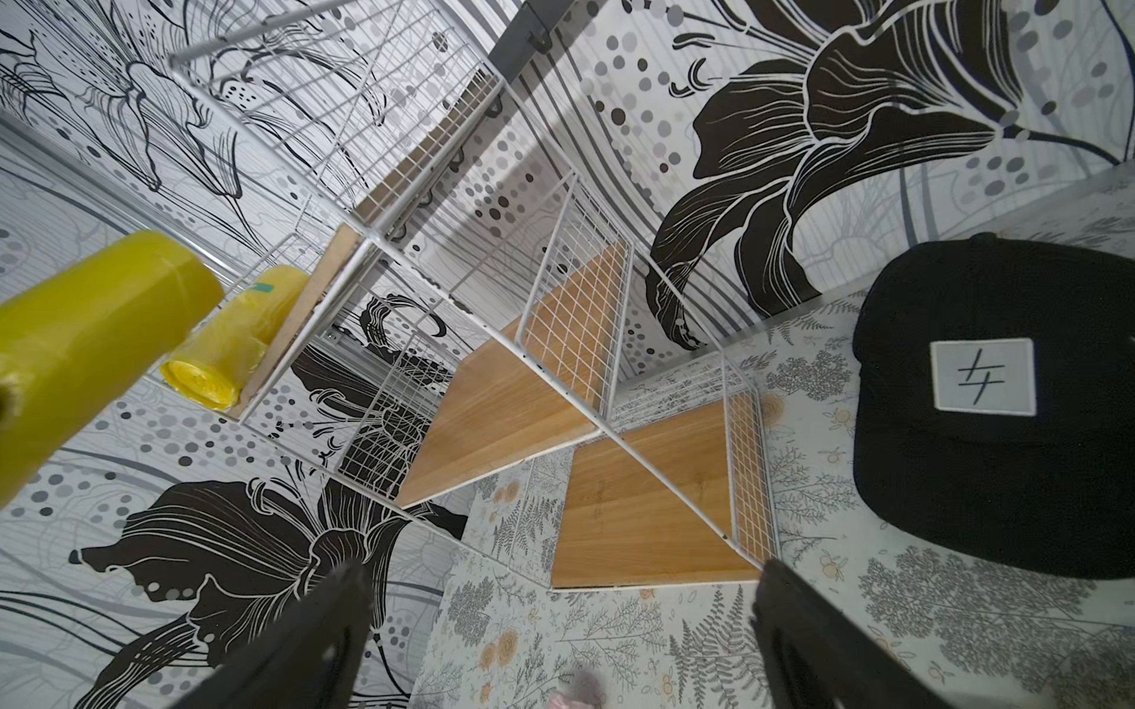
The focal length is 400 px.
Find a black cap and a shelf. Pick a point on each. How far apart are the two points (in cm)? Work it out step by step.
Black cap: at (982, 399), depth ≈ 27.4 cm
Shelf: at (509, 392), depth ≈ 35.1 cm
Gap in the image plane ≈ 33.7 cm
Depth gap = 35.1 − 27.4 = 7.7 cm
Straight-line distance = √(gap in the image plane² + depth gap²) = √(33.7² + 7.7²) = 34.6 cm
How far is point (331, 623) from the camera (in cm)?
7.9
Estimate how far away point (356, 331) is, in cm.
76.2
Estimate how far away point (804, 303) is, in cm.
50.8
